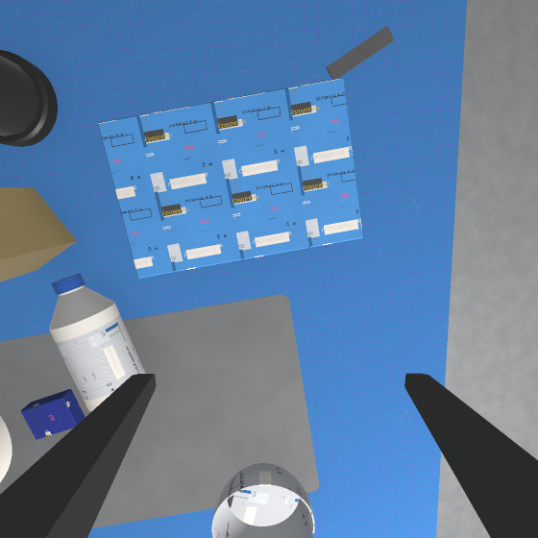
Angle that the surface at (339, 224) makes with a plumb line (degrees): 90 degrees
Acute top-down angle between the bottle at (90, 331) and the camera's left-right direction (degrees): 72 degrees
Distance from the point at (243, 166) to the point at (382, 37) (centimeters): 21.8 cm
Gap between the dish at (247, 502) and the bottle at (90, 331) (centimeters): 16.5 cm
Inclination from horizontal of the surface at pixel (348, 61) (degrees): 1 degree
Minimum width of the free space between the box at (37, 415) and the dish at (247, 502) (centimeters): 19.4 cm
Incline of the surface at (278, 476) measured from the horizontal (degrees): 82 degrees
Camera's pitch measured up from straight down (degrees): 12 degrees
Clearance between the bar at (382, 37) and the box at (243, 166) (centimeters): 2.5 cm
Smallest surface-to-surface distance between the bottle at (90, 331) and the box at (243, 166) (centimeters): 6.6 cm
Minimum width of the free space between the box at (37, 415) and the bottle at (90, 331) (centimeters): 4.1 cm
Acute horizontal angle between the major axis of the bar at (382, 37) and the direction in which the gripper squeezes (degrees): 33 degrees
